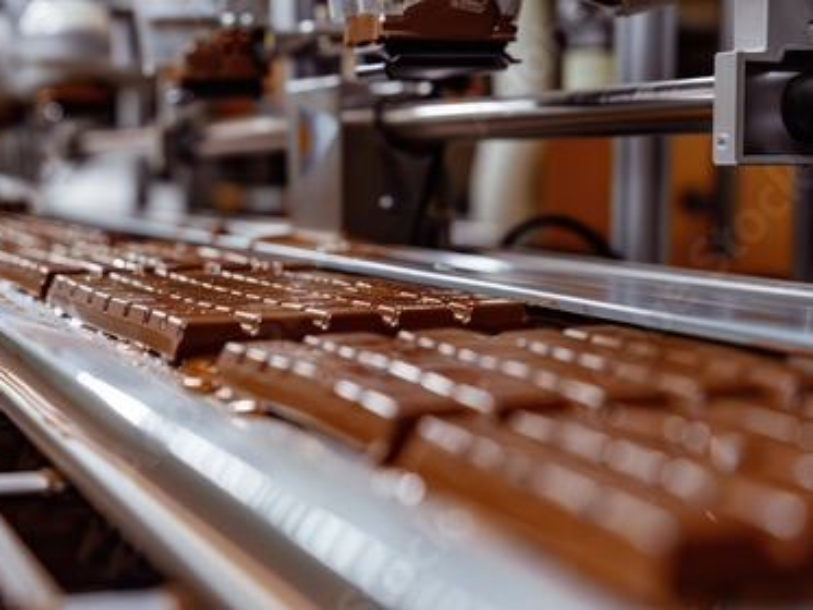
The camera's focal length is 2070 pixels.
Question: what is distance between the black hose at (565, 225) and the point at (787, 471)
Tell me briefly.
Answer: Estimated: 3.3ft.

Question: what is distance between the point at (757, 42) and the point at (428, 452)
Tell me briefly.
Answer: Estimated: 1.4ft.

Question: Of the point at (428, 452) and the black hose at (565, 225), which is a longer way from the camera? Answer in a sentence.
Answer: The black hose at (565, 225) is further.

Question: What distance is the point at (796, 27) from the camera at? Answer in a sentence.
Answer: The point at (796, 27) sits about 4.1ft away.

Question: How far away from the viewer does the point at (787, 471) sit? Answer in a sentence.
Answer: It's about 3.0ft away.

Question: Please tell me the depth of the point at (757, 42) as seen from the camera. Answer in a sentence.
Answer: That's 4.1ft.

